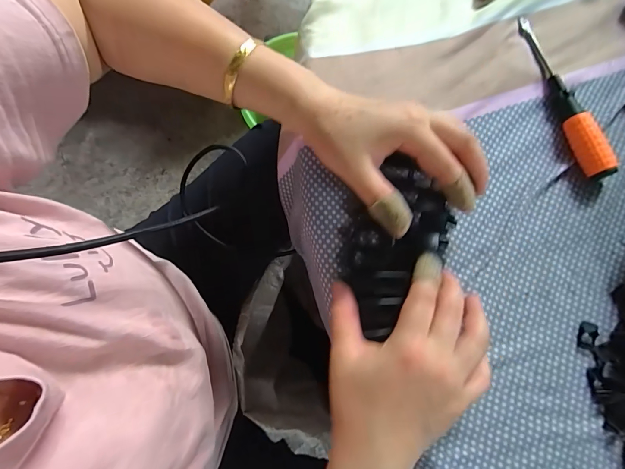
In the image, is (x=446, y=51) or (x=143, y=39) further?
(x=446, y=51)

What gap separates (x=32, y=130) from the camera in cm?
23.0

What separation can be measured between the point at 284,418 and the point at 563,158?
0.419 metres

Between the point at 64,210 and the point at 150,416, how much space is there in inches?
6.45

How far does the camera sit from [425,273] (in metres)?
0.241

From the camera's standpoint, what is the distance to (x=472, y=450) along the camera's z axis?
0.819 ft

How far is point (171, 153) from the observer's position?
1147 millimetres

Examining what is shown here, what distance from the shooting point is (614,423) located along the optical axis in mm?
253

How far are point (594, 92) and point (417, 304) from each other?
0.863 ft

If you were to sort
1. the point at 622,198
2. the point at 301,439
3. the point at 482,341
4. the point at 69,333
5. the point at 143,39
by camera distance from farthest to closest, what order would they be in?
the point at 301,439 > the point at 622,198 > the point at 143,39 > the point at 482,341 > the point at 69,333

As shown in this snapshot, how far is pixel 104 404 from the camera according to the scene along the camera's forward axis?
0.722 feet

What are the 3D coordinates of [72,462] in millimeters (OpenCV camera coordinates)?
(-132, 125, 184)

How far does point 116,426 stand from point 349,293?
0.576 ft

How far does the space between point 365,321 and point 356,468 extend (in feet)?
0.296

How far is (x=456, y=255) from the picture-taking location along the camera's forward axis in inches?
11.02

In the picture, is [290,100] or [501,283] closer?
[290,100]

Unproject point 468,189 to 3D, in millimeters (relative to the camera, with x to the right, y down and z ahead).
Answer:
(104, -30, 234)

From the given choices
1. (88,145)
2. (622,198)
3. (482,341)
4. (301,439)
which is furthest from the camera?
(88,145)

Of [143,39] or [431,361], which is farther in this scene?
[143,39]

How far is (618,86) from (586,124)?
6.9cm

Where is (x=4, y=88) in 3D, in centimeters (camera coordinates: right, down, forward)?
(-18.2, -8.6, 20.3)

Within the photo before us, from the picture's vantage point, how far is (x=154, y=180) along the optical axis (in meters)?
1.126

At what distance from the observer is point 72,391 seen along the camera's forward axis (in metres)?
0.210
